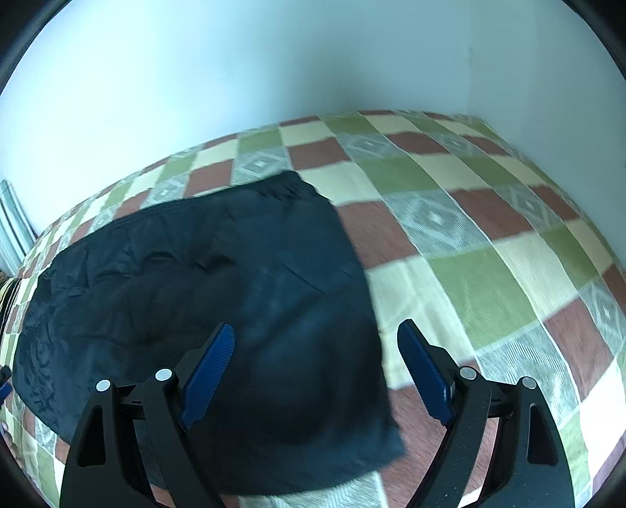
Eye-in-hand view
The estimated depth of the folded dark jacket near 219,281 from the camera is 21 centimetres.
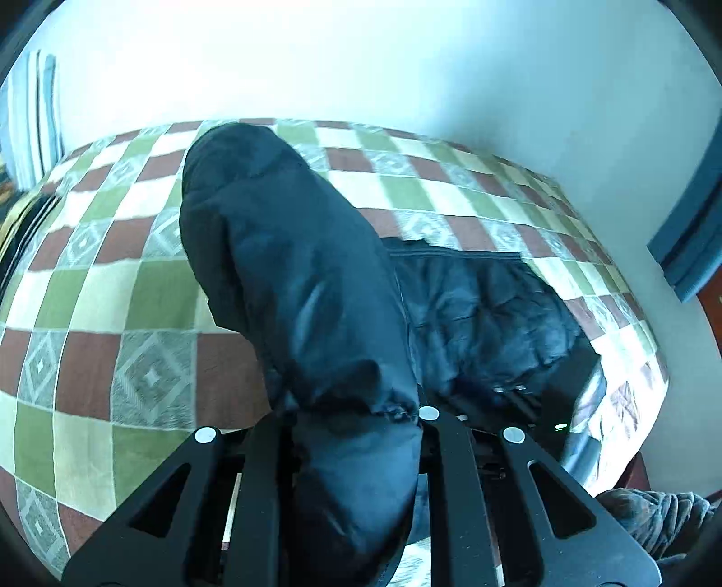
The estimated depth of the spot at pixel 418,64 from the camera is 57 centimetres.
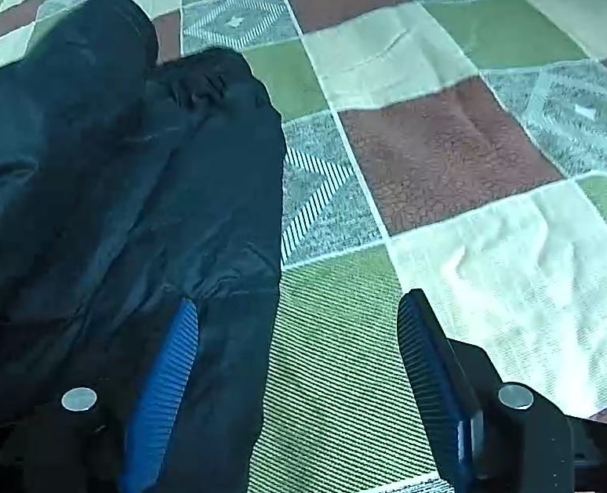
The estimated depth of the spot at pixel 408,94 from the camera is 29 centimetres.
